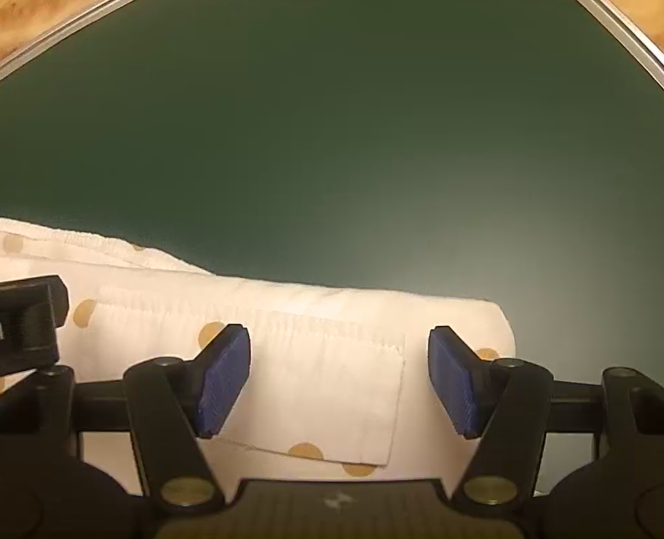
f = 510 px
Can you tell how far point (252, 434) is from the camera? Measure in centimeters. 17.1 cm.
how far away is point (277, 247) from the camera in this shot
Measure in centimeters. The camera is 21.6 cm from point (277, 247).
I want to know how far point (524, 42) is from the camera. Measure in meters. About 0.237 m.
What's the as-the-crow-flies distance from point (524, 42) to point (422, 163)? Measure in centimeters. Around 9.5 cm, point to point.
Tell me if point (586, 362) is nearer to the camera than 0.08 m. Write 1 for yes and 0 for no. 0
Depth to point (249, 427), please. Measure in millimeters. Its depth is about 172 mm.
